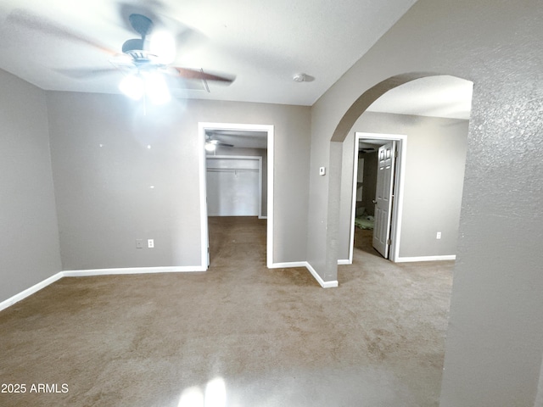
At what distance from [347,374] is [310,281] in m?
1.33

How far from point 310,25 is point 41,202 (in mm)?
3416

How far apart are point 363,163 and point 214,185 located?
522cm

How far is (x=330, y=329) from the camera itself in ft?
6.16

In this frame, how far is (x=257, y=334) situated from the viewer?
5.92 feet

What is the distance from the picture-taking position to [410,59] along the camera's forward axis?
4.11 feet

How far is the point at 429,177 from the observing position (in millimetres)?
3367

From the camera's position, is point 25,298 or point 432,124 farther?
point 432,124

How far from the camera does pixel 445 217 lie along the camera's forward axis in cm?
346

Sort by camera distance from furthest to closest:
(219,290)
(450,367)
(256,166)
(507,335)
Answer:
(256,166), (219,290), (450,367), (507,335)

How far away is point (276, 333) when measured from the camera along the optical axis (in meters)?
1.82

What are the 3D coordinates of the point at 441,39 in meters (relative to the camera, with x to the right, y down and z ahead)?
(0.86, -0.83, 1.06)

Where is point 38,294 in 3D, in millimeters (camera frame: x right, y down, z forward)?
(-2642, 1035, 2371)

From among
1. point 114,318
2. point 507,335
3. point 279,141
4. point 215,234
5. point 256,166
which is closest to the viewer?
point 507,335

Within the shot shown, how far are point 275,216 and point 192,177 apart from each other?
4.27 feet

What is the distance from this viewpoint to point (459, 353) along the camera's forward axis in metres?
0.98

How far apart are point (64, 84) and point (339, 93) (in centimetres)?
309

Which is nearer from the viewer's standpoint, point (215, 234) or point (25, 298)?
point (25, 298)

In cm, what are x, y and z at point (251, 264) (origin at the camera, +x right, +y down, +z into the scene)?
(-31, 95, 329)

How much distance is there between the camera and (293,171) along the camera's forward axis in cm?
307

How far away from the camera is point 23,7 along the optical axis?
1.32 metres

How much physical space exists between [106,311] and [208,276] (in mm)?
1103
